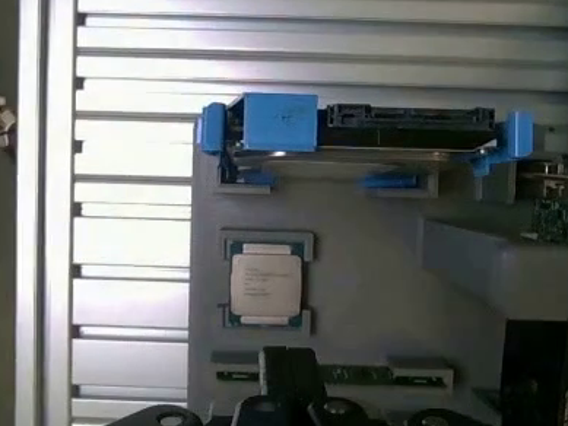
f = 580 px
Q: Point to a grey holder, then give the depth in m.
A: (394, 308), 0.36 m
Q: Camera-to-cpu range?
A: 0.35 m
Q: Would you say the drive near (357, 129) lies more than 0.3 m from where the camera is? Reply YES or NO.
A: NO
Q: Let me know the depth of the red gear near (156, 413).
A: I can't answer that: there isn't a red gear in the photo.
